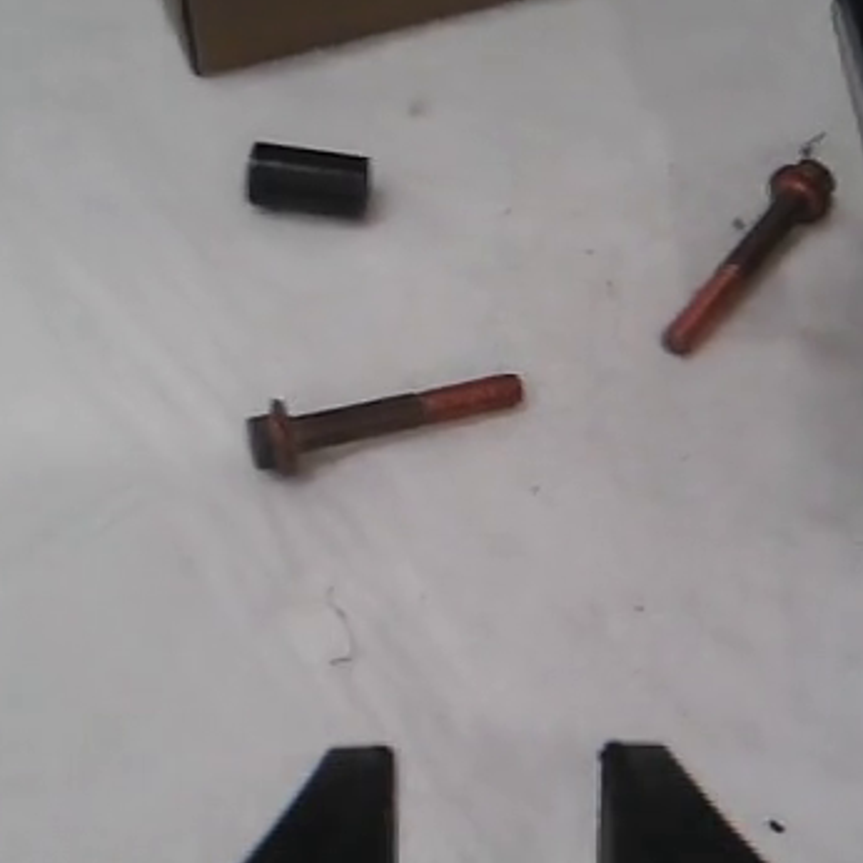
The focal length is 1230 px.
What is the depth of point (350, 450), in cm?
32.4
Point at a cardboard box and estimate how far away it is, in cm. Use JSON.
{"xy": [355, 3], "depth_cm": 37.8}
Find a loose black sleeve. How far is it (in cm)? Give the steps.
Position in the image: (310, 178)
Edge pixels: (248, 174), (370, 189)
Size in pixels = √((370 - 248)² + (189 - 174)²) = 123 px
Physical size ≈ 3.4 cm
Distance from the camera = focal length · physical size / size in pixels = 1230 · 3.4 / 123 = 34.0 cm
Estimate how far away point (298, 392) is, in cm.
33.1
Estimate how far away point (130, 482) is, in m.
0.315
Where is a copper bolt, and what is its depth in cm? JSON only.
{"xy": [749, 260], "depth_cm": 35.3}
